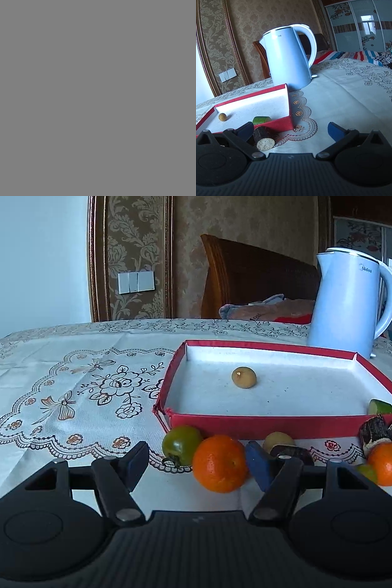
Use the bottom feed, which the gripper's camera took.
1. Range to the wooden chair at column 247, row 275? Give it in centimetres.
roughly 131.5 cm
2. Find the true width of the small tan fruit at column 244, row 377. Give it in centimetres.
roughly 3.4 cm
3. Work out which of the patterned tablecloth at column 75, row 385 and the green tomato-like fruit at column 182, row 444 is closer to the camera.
the green tomato-like fruit
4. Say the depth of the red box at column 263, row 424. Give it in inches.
roughly 8.0 in
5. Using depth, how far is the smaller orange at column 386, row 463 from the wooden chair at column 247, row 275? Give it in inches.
roughly 55.4 in
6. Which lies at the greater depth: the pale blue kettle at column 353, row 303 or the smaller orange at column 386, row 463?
the pale blue kettle
